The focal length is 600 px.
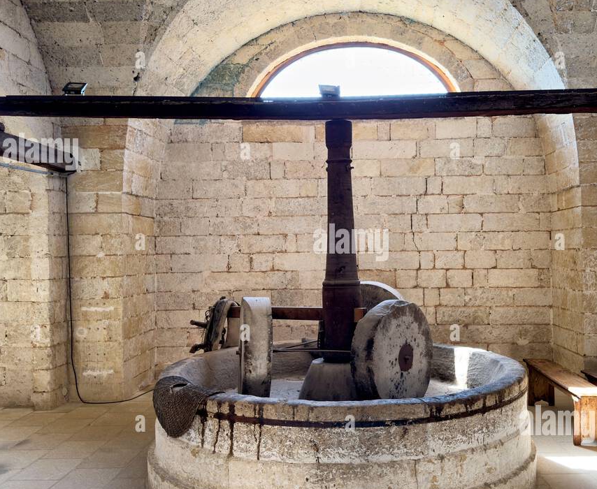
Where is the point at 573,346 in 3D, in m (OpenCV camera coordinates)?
(3.03, 1.13, 6.37)

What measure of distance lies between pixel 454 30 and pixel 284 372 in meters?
4.53

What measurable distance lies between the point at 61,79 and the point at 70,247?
1.73 meters

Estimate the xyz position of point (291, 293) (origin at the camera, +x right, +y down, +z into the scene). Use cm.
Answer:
(-8, 62, 753)

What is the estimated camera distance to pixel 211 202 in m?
7.71

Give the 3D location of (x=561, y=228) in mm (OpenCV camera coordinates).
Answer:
(3056, -192, 6793)

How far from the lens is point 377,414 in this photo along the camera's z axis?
3.29m

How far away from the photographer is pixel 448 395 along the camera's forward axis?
3.52 meters

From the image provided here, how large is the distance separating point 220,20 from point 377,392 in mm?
4770

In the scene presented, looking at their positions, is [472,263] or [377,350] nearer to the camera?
[377,350]

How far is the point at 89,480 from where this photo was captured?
431 cm

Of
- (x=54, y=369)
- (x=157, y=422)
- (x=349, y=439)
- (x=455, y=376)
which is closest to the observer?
(x=349, y=439)

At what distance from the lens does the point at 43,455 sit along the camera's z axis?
194 inches

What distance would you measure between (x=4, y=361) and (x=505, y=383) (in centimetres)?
517

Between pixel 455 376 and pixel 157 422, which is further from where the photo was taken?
pixel 455 376

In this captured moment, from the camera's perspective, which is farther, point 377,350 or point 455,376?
point 455,376

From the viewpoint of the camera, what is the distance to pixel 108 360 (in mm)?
6620

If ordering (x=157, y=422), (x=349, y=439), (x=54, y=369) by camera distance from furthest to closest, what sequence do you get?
1. (x=54, y=369)
2. (x=157, y=422)
3. (x=349, y=439)

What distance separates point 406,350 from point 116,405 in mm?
3690

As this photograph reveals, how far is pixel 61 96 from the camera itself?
4472 millimetres

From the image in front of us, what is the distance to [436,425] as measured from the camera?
335 centimetres

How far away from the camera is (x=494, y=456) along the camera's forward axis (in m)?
3.54

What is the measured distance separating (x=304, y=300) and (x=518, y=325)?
2669 mm
